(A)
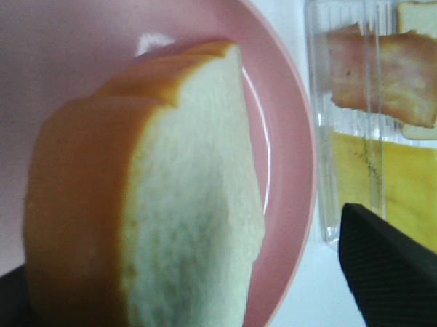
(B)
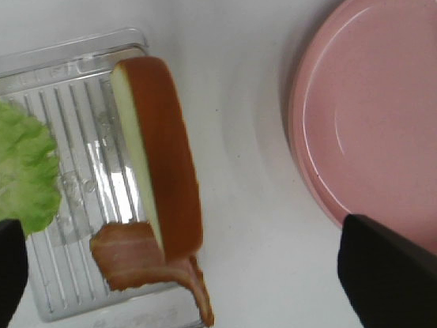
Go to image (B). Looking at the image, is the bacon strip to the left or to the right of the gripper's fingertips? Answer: Left
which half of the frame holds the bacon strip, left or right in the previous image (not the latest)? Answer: Right
